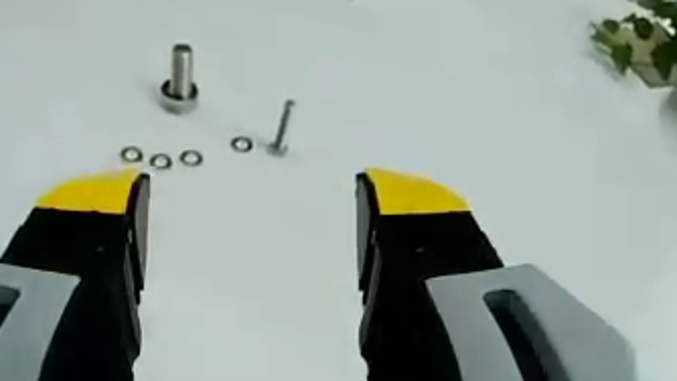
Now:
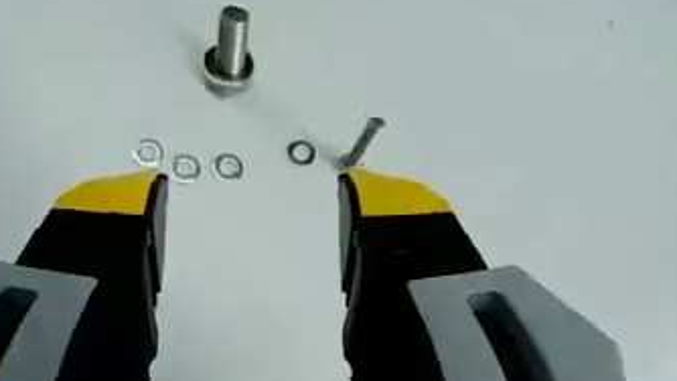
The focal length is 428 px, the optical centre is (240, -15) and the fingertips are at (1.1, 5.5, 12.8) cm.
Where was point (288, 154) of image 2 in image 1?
[233, 146]
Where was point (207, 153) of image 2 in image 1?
[175, 151]
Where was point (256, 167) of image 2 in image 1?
[211, 157]
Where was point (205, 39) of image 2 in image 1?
[158, 78]
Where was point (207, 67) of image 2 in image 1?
[164, 93]
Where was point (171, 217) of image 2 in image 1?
[152, 214]
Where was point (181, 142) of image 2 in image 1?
[154, 146]
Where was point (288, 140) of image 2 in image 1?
[231, 137]
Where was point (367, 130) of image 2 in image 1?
[284, 114]
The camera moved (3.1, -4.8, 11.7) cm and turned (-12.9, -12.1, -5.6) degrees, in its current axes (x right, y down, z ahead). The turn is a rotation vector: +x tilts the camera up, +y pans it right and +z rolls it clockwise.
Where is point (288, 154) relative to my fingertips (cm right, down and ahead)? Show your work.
In image 1: (233, 146)
Lens distortion: small
Without the rotation = (233, 146) rotated by (12.9, 12.1, 5.6) degrees = (312, 47)
Shift in y = 47 - 154 = -107 px
Pixels from centre = 47 - (-15) = 62 px
Depth = (focal length * move down - pixels from centre * move ahead) / shift = (428 * (-4.8) - 62 * 11.7) / (-107) = (-2054.4 - 725.4) / (-107) = -2779.8 / (-107) = 26.0 cm
Right of the camera ~ 3.1 cm
Down from the camera ~ 10.9 cm
Offset = (right, down, depth) - fingertips = (3.1, 10.9, 26.0) - (1.1, 5.5, 12.8) = (2.0, 5.4, 13.2) cm
Would closing now pinch that exact spot? no
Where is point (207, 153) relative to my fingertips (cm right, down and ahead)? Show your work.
In image 1: (175, 151)
Lens distortion: small
Without the rotation = (175, 151) rotated by (12.9, 12.1, 5.6) degrees = (257, 44)
Shift in y = 44 - 153 = -109 px
Pixels from centre = 44 - (-15) = 59 px
Depth = (focal length * move down - pixels from centre * move ahead) / shift = (428 * (-4.8) - 59 * 11.7) / (-109) = (-2054.4 - 690.3) / (-109) = -2744.7 / (-109) = 25.2 cm
Right of the camera ~ -2.0 cm
Down from the camera ~ 10.4 cm
Offset = (right, down, depth) - fingertips = (-2.0, 10.4, 25.2) - (1.1, 5.5, 12.8) = (-3.1, 4.9, 12.4) cm
Would closing now pinch that exact spot? no
